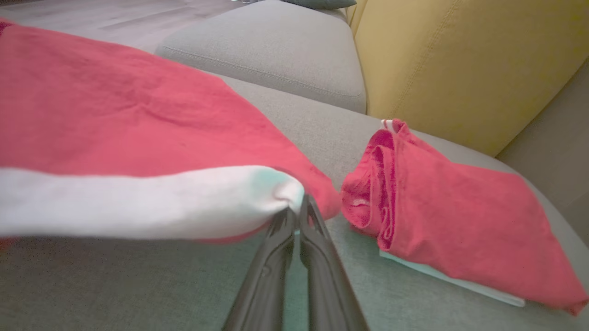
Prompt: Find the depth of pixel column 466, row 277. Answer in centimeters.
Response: About 17 cm.

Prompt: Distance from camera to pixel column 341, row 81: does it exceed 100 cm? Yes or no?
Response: no

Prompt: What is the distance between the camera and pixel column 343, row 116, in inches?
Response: The camera is 14 in from pixel column 343, row 116.

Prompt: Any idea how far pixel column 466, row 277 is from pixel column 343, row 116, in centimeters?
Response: They're about 26 cm apart.

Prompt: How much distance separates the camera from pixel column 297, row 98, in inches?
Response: 15 in or so.

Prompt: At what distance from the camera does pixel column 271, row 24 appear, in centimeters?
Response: I'd say 75 cm.

